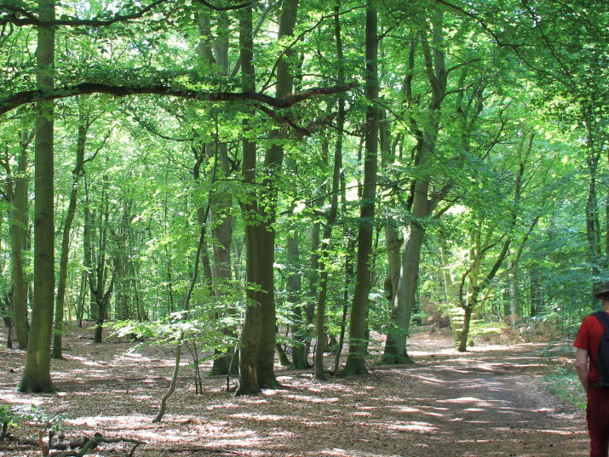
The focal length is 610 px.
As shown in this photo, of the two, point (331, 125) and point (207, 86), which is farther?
point (331, 125)

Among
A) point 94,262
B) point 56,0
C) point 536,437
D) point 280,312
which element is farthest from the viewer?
point 94,262

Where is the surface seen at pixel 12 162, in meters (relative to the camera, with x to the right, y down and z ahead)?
(-11.05, -2.51, 22.33)

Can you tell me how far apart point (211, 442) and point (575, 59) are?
6796mm

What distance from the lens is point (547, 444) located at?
7.76m

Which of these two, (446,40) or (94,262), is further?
(94,262)

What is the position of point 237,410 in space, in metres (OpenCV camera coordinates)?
(-1.12, 3.00, 10.01)

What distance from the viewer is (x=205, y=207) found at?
12.6m

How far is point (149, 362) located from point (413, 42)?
14.6m

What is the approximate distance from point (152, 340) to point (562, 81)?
22.8 ft

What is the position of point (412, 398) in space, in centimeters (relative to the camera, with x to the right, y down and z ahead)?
(209, 334, 1227)

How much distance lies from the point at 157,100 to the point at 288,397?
5.90 metres

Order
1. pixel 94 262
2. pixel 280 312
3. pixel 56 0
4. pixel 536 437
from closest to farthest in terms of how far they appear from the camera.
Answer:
pixel 56 0 < pixel 536 437 < pixel 280 312 < pixel 94 262

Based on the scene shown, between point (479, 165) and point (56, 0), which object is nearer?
point (56, 0)

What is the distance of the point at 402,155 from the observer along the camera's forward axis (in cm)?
2317

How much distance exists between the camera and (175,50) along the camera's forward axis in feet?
53.0

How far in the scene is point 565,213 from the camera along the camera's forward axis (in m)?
15.3

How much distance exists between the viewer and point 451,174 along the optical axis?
13.7 m

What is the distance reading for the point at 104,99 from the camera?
858 cm

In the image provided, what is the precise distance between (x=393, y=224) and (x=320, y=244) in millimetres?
2435

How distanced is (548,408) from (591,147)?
551 centimetres

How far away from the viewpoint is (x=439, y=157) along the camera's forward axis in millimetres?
13907

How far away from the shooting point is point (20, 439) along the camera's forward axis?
6401mm
